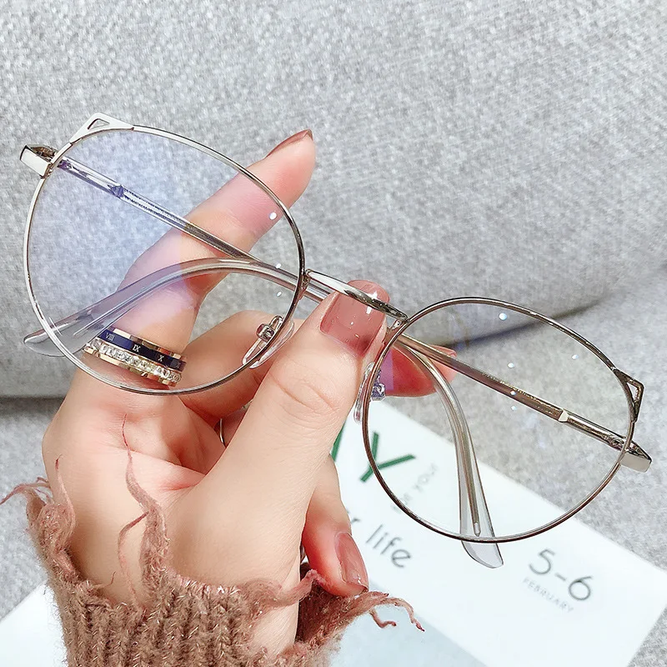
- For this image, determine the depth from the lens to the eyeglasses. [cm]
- 21.4 centimetres
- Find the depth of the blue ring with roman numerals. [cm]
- 19.4 centimetres
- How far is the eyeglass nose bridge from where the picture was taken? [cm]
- 18.0 centimetres
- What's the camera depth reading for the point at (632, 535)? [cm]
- 24.9 centimetres
